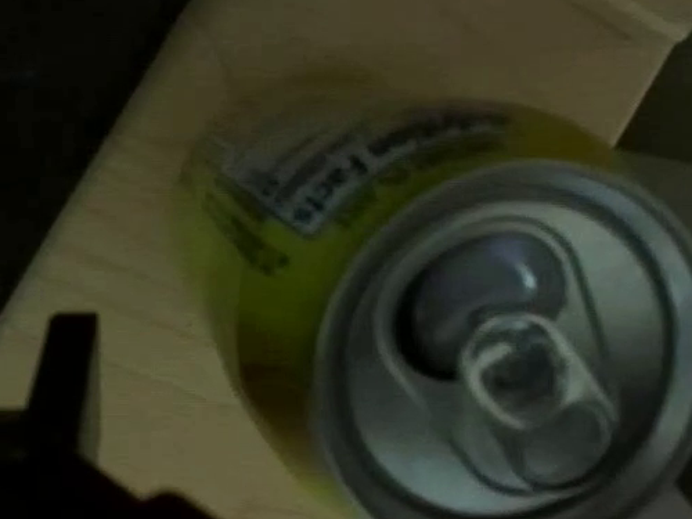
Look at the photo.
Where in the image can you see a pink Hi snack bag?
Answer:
Pink Hi snack bag not found
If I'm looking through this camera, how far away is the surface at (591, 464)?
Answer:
~12.9cm
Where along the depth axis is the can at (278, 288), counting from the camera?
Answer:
~13.4cm
